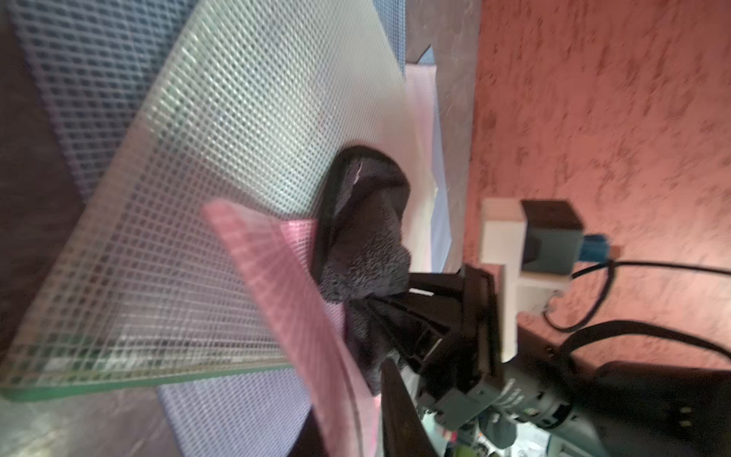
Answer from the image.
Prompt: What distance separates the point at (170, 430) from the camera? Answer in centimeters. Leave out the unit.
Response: 11.0

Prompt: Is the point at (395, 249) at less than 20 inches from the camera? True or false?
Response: true

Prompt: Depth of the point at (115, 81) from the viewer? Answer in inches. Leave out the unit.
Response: 3.2

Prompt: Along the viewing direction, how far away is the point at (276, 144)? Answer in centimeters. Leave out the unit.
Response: 13.2

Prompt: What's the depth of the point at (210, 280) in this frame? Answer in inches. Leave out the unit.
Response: 4.6

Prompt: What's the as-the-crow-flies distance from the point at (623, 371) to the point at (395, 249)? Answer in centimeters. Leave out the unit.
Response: 14.5

